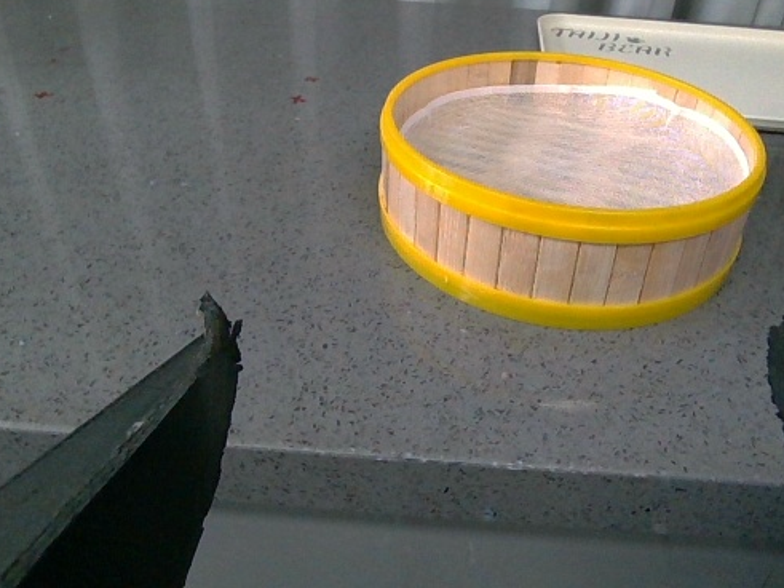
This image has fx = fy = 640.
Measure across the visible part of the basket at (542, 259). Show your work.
True size ≈ 18.8 cm
Edge pixels: (382, 174), (749, 207)
Size in pixels = sqrt((749 - 382)^2 + (207 - 174)^2) = 368 px
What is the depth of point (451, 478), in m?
0.250
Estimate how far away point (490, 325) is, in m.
0.313
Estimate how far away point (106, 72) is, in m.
0.570
